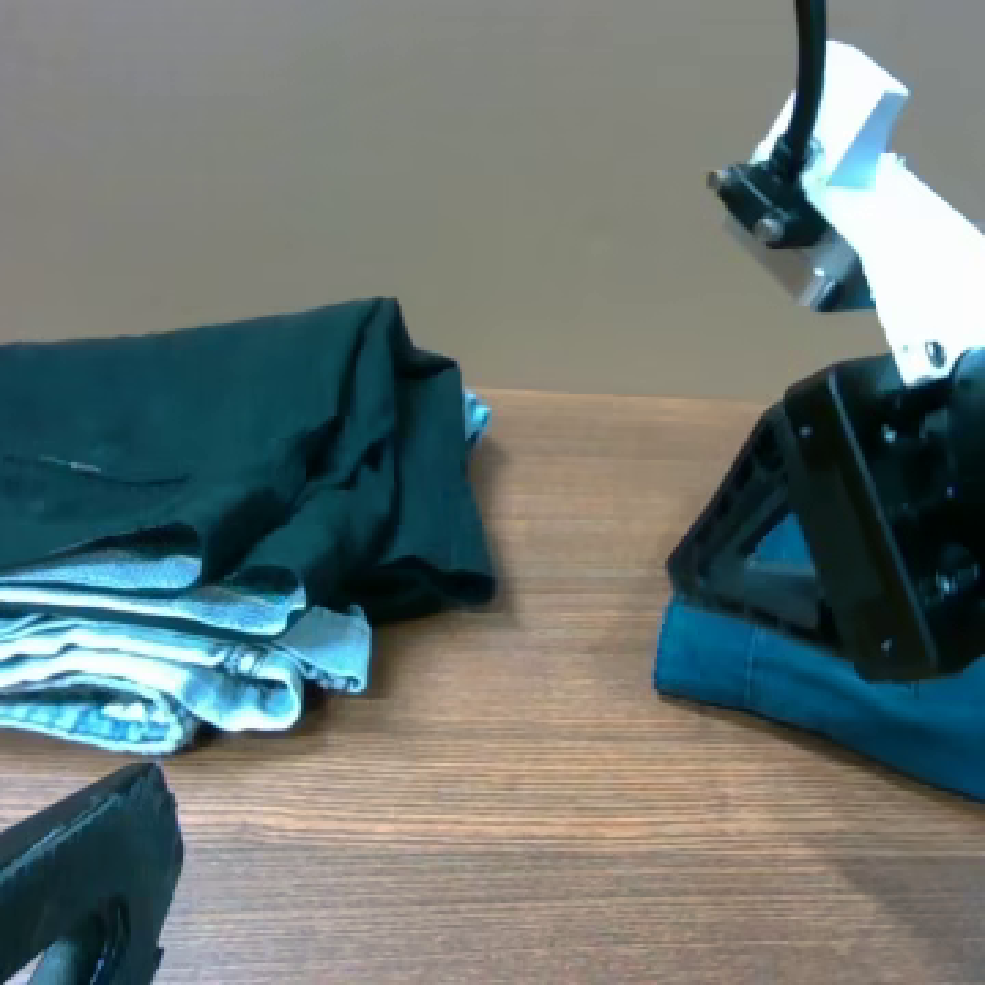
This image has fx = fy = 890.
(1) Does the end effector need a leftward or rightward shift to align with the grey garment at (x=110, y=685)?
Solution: left
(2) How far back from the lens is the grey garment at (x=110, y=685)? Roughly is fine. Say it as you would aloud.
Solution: thirty centimetres
